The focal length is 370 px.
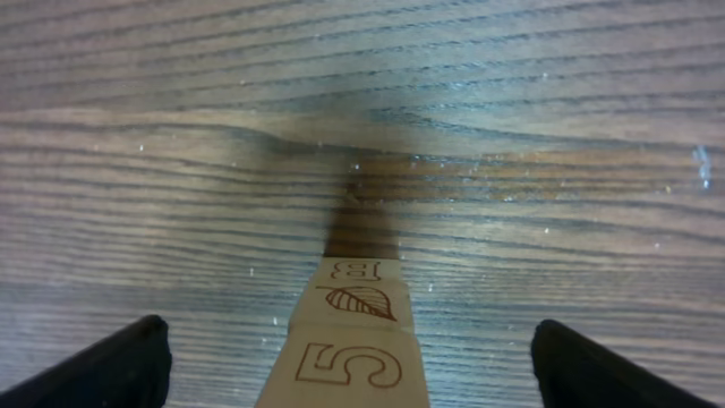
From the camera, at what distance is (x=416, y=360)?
7.7cm

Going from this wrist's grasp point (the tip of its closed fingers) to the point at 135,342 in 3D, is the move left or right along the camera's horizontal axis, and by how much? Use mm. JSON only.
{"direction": "left", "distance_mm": 47}

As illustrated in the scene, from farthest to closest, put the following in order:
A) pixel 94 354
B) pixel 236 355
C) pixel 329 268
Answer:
pixel 236 355, pixel 329 268, pixel 94 354

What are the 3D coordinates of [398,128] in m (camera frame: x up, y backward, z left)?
(0.027, -0.136, -0.014)

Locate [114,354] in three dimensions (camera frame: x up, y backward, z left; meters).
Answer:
(-0.030, -0.071, 0.048)

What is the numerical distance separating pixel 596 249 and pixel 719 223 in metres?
0.044

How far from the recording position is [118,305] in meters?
0.154

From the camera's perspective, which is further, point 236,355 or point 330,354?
point 236,355

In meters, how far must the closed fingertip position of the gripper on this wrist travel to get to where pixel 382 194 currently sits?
0.059

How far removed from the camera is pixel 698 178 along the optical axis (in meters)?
0.132

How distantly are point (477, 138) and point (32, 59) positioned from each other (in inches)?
6.78

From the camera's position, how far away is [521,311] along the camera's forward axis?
14.4cm

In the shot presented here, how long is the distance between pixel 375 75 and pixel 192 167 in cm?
7.9

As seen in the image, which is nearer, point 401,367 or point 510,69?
point 401,367

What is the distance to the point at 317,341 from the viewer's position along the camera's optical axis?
7.9cm

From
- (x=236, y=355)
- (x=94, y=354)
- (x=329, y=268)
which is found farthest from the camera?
(x=236, y=355)

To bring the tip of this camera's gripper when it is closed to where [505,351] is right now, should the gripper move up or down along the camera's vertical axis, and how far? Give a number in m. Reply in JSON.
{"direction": "down", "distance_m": 0.025}

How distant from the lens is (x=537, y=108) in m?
0.131

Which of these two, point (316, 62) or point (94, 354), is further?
point (316, 62)

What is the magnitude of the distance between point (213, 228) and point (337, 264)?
0.176ft

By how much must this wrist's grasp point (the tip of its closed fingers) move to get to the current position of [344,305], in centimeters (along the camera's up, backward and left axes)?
(0.8, -0.1, 0.4)

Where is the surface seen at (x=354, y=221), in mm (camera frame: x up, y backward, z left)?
(-7, -142, 2)

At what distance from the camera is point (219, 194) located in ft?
0.472

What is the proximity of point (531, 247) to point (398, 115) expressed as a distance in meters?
0.071

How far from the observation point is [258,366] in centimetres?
15.5

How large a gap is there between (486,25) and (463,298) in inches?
3.99

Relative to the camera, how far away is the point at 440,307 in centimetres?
14.6
